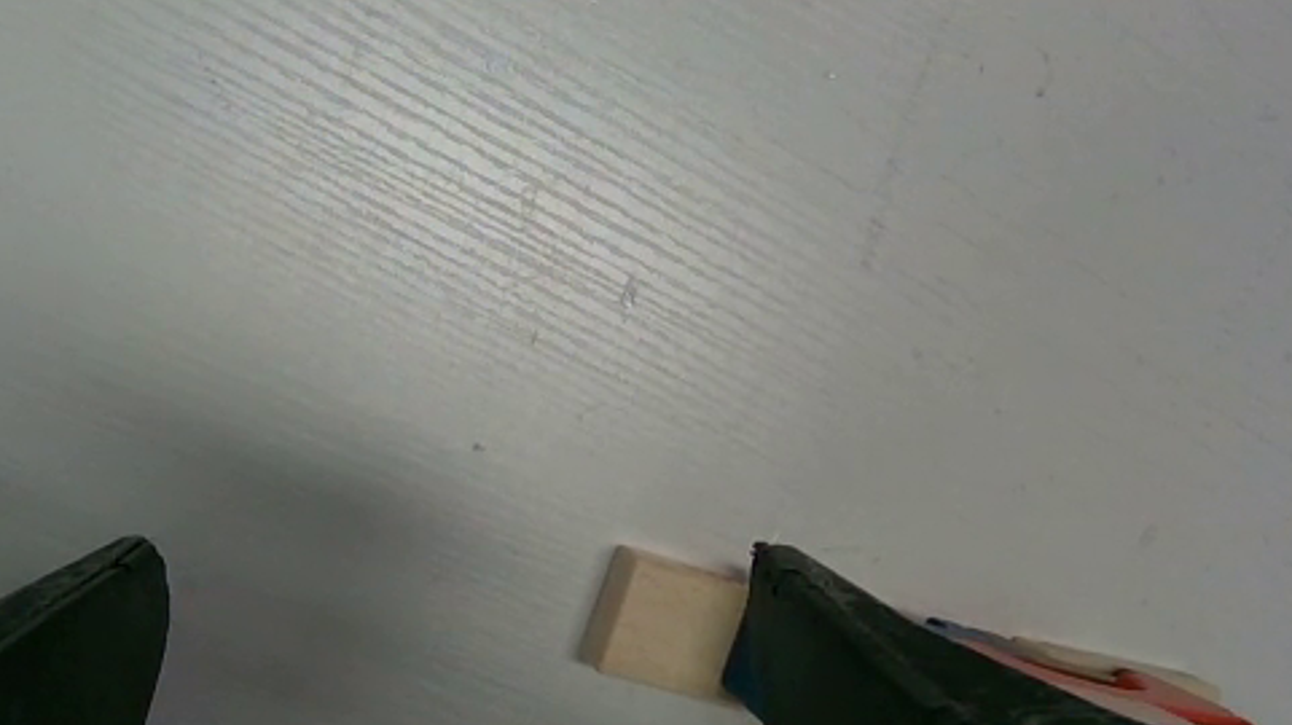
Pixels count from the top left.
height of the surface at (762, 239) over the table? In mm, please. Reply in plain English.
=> Its height is 0 mm.
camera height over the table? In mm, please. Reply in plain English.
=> It's 248 mm up.
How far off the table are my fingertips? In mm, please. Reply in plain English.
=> I'd estimate 104 mm.
